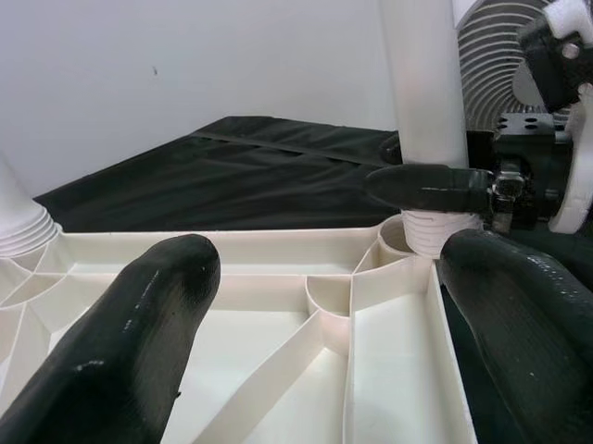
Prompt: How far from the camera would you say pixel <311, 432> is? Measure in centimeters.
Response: Maybe 17.1 cm.

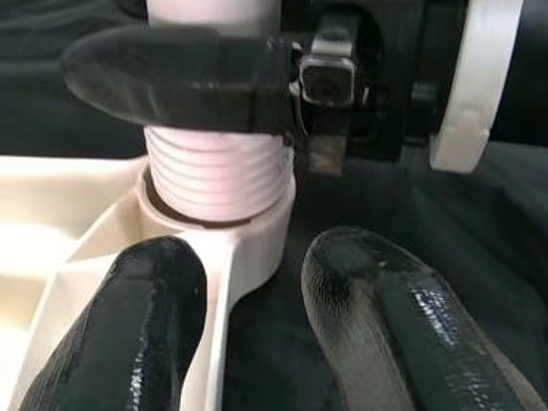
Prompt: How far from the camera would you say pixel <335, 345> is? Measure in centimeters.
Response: Maybe 8.9 cm.

